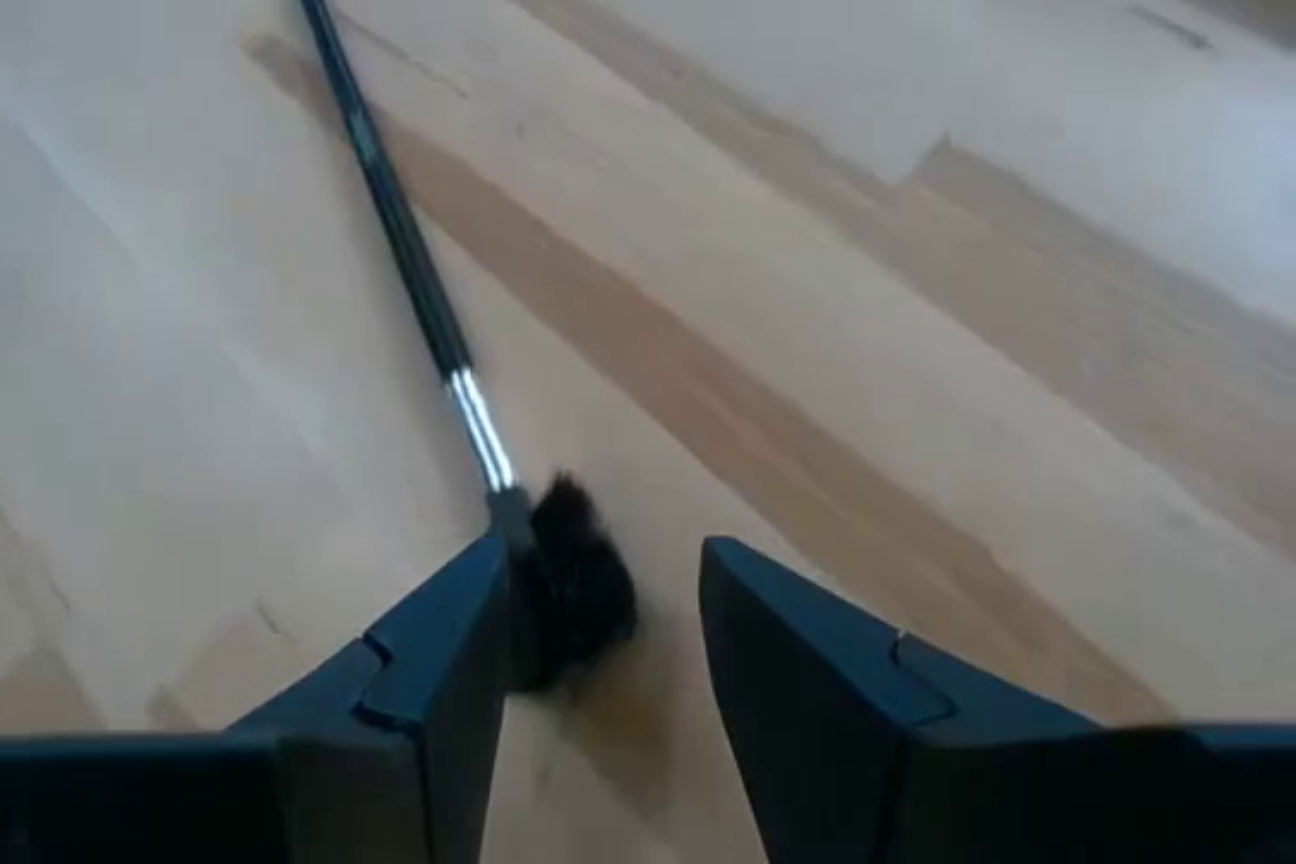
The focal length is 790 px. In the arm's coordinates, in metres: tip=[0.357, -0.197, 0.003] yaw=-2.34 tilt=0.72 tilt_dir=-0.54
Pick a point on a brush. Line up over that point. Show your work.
Brush: pixel (567, 574)
Where the gripper would land: (623, 582)
Offset right in the picture ≈ -0.008 m
Offset up in the picture ≈ 0.002 m
Picture right, in the arm's axes = (cos(yaw), sin(yaw)) = (cos(-2.34), sin(-2.34)) = (-0.696, -0.718)
Picture up, in the arm's axes = (-sin(yaw), cos(yaw)) = (0.718, -0.696)
Move = offset right × picture right + offset up × picture up = -0.008 × (-0.696, -0.718) + 0.002 × (0.718, -0.696) = (0.007, 0.004) m
Target = tip + move = (0.357, -0.197) + (0.007, 0.004) = (0.364, -0.193) m
Distance to move = √(0.007² + 0.004²) = 0.008 m
Lined up already (within 0.02 m)? 0.008 < 0.02, so yes
